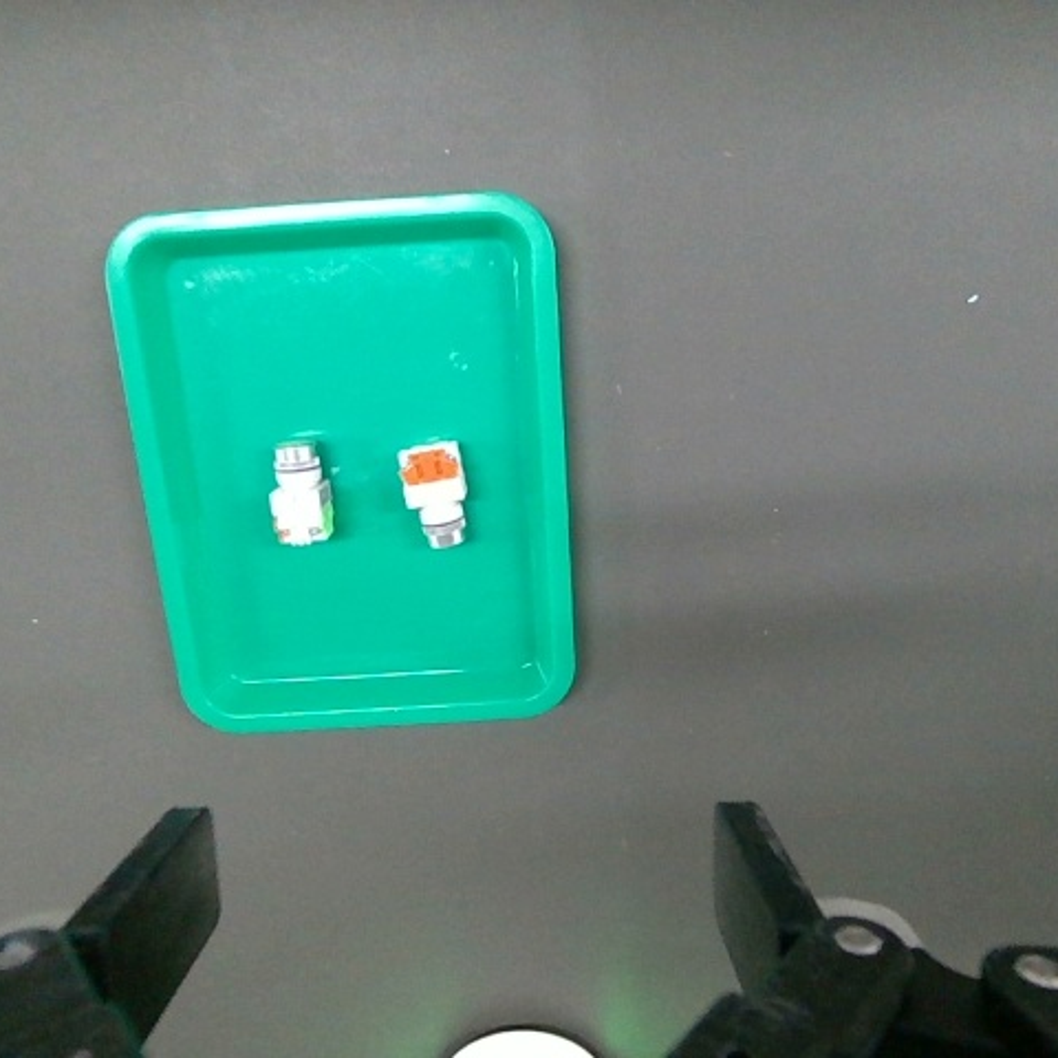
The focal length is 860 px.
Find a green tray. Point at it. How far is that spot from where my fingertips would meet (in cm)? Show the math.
Where the fingertips would meet: pixel (468, 861), depth ≈ 16.4 cm
Green tray: pixel (366, 329), depth ≈ 53.1 cm
Ahead = object depth - fingertip depth = 53.1 - 16.4 = 36.7 cm
Right of the fingertips ≈ -8.6 cm
Down from the fingertips ≈ -19.2 cm
Distance = √(ahead² + right² + down²) = √(36.7² + (-8.6)² + (-19.2)²) = 42.3 cm
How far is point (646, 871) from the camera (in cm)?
63.9
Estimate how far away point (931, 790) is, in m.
0.622
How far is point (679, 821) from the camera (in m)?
0.628
